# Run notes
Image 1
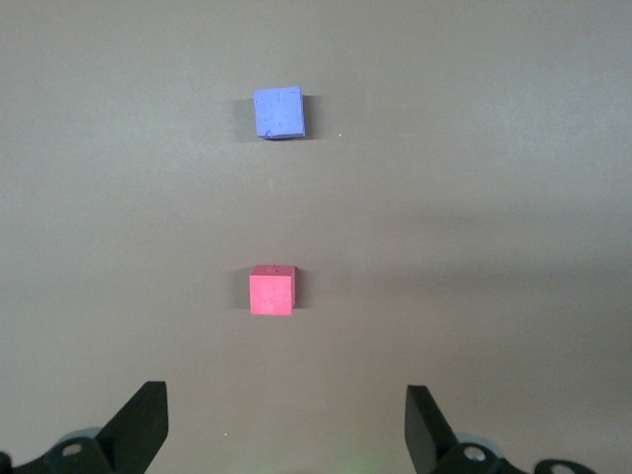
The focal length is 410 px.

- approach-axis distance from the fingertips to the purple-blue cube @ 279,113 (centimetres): 38.2
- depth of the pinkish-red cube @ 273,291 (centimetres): 57.8
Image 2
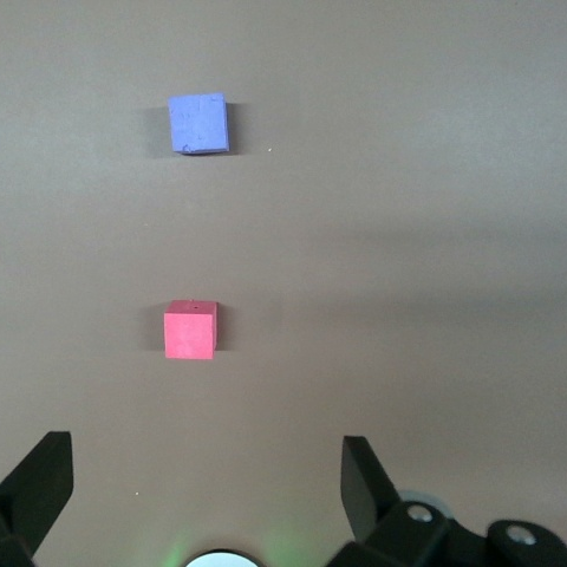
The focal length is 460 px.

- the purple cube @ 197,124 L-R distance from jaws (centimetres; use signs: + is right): -3.3
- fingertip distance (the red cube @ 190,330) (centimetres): 40.2
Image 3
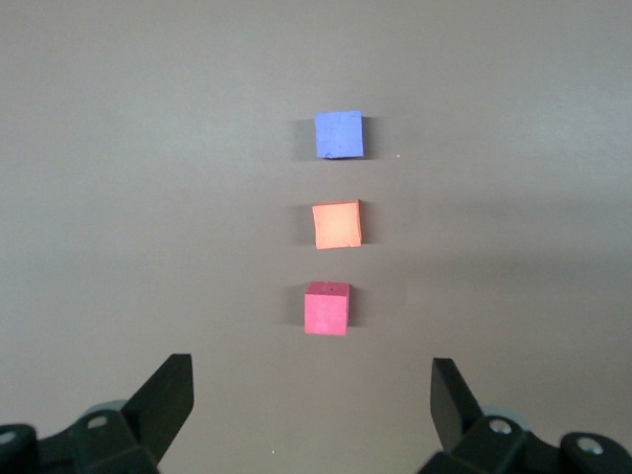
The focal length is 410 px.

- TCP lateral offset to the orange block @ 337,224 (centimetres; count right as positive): 0.9
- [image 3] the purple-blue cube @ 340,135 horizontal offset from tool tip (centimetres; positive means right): 1.3
